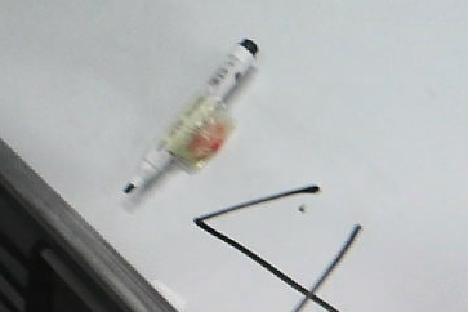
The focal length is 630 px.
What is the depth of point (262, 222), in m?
0.40
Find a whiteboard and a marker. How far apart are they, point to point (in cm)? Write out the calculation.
Whiteboard: pixel (445, 52), depth ≈ 39.7 cm
Marker: pixel (201, 126), depth ≈ 40.7 cm
Gap across the image ≈ 16.1 cm
Depth gap = 40.7 − 39.7 = 1.0 cm
Straight-line distance = √(gap across the image² + depth gap²) = √(16.1² + 1.0²) = 16.1 cm
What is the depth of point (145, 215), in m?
0.42
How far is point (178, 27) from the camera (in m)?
0.47
